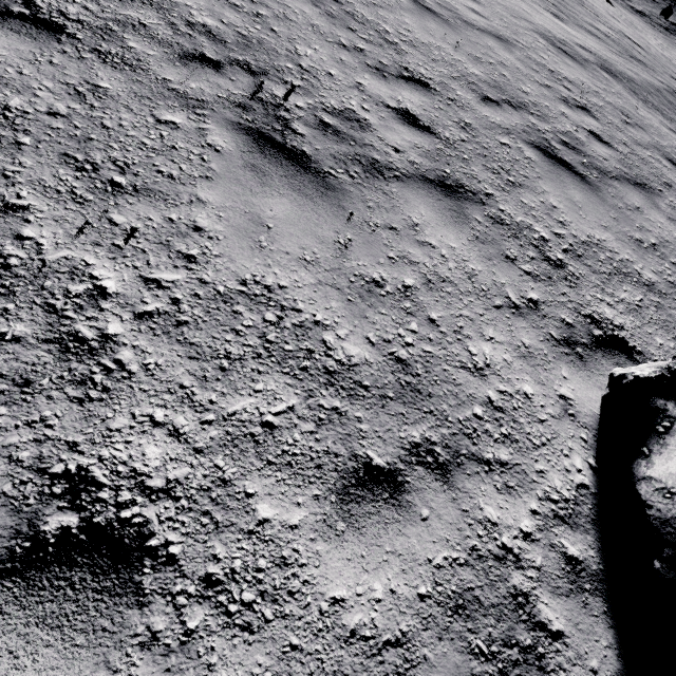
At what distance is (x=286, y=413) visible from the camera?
1947 mm

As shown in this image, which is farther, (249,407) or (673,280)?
(673,280)

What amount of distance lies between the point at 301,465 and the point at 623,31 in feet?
72.3

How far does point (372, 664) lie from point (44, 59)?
4.57m

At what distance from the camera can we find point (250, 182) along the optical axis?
2.75 meters

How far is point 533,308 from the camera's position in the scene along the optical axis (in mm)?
3094

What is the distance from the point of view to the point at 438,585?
5.70ft

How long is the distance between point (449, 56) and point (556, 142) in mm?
2192

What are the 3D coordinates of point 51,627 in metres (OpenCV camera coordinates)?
(-1.07, 1.08, 1.26)

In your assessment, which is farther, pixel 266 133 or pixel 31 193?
pixel 266 133

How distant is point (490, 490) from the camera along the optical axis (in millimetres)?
2086

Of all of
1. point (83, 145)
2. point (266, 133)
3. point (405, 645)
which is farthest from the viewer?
point (266, 133)

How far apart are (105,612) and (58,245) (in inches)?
75.0

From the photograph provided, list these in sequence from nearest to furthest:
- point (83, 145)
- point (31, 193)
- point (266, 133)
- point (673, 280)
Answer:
point (31, 193) < point (83, 145) < point (266, 133) < point (673, 280)

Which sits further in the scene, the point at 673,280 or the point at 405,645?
the point at 673,280

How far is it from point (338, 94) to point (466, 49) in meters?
3.75

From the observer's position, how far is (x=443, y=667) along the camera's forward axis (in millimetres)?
1573

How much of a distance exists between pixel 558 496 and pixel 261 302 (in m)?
2.33

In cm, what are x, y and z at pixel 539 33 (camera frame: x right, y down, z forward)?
(489, -740, 821)

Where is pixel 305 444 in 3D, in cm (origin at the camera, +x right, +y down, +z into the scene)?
(-18, 59, 189)

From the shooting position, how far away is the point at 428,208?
332 centimetres

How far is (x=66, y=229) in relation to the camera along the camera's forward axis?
206cm

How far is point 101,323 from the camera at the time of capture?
1.87 metres
